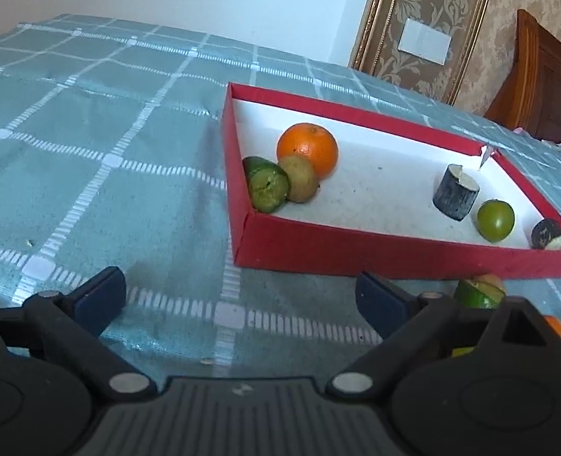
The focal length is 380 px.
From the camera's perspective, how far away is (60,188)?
0.191 meters

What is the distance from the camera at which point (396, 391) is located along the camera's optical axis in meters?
0.061

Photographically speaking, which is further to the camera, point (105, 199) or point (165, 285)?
point (105, 199)

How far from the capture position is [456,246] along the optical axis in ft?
0.658

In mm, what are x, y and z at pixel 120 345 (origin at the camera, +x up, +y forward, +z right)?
(-47, 134, -60)

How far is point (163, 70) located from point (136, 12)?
0.475 meters

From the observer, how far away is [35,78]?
0.290 metres

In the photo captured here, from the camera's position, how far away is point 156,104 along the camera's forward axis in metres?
0.313

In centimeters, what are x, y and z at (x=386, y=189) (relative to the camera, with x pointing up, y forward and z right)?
(3.0, 30.1, 8.7)

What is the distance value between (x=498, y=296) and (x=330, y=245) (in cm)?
9.6

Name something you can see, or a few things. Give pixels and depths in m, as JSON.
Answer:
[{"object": "wooden headboard", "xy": [558, 98], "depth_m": 1.135}]

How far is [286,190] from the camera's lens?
223 mm

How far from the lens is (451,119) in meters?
0.612

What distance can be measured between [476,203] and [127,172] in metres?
0.312

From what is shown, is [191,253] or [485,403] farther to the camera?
[191,253]

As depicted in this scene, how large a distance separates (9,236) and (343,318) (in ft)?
0.551

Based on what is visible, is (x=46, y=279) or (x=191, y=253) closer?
(x=46, y=279)

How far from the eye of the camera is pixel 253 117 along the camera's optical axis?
32.4cm
